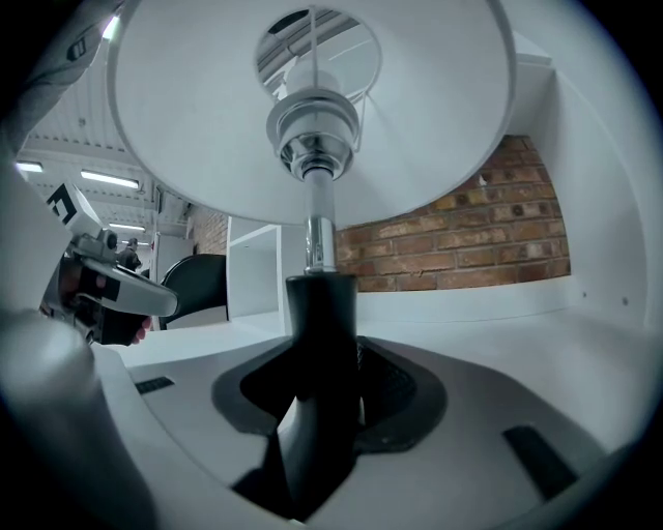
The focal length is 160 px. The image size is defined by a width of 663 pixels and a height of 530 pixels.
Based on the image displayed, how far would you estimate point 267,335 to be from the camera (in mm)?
319

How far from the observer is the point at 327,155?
0.315 feet

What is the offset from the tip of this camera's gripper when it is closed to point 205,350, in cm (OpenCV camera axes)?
(-24.3, 11.9, 12.7)

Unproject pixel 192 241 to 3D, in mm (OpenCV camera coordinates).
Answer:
(-1963, -295, 1743)

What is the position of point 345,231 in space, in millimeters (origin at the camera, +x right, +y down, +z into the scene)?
(47, -117, 570)

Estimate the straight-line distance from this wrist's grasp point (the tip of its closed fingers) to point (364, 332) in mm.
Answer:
258

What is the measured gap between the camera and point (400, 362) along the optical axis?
63 millimetres

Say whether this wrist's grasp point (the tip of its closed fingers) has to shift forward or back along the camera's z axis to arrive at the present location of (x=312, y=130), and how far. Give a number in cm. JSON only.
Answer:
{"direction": "back", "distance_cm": 2.0}

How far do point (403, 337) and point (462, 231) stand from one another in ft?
1.12

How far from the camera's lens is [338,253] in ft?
1.91

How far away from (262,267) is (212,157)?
0.48 meters

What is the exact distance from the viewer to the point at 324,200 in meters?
0.10

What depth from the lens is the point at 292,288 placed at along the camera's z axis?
8.9cm

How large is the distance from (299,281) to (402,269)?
437 mm

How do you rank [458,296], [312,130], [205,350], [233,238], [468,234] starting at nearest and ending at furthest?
[312,130] < [205,350] < [458,296] < [468,234] < [233,238]

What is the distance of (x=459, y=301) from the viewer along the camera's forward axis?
0.31 m

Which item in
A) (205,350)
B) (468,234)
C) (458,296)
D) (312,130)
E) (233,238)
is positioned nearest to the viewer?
(312,130)

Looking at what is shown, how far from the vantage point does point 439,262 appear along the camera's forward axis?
0.40 m

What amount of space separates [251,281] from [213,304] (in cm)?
16.0

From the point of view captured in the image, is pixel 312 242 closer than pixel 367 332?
Yes

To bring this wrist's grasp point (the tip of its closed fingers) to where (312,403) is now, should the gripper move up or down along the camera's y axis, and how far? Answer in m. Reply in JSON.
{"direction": "down", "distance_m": 0.037}

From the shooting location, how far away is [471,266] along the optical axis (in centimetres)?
35.0

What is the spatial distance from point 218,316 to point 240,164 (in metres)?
0.56

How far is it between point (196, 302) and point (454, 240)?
799 millimetres

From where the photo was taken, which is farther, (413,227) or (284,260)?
(413,227)

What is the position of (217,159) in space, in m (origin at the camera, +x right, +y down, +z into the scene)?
(-0.102, -0.091, 0.105)

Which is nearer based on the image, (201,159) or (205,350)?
(201,159)
